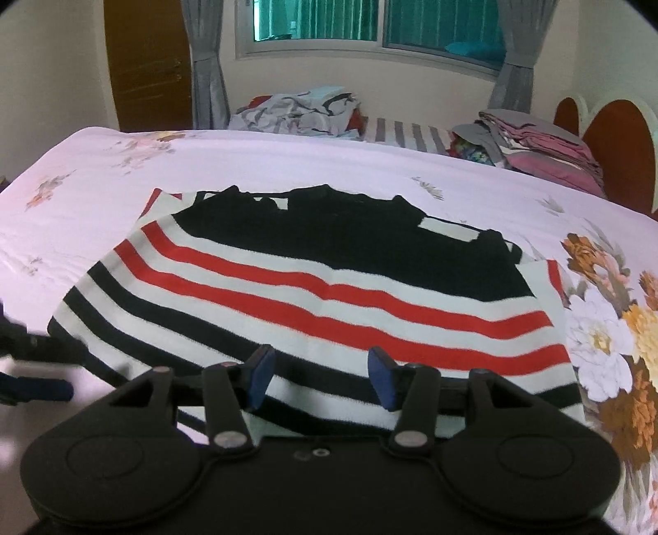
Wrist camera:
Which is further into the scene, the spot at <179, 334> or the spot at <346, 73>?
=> the spot at <346, 73>
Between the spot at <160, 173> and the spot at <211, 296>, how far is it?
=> 32.5 centimeters
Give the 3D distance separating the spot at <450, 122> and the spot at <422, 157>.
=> 144.2 centimeters
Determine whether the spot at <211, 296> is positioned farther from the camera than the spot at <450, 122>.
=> no
